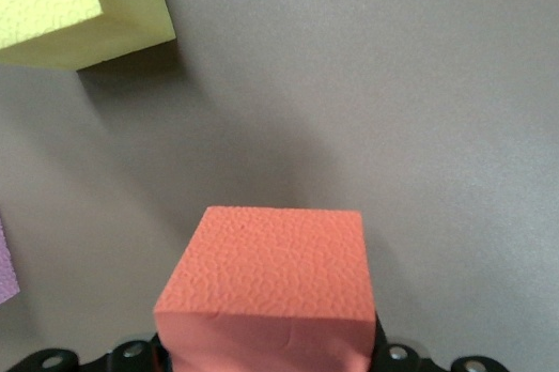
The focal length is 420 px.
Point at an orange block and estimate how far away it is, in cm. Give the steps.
Position in the image: (264, 310)
Edge pixels: (155, 314), (374, 314)
Size in pixels = 374 - 155 = 219 px
Physical size ≈ 5.7 cm
Depth = focal length · physical size / size in pixels = 420 · 5.7 / 219 = 10.9 cm
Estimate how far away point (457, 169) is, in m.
0.208
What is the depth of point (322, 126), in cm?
21.2
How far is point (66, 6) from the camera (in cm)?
14.7
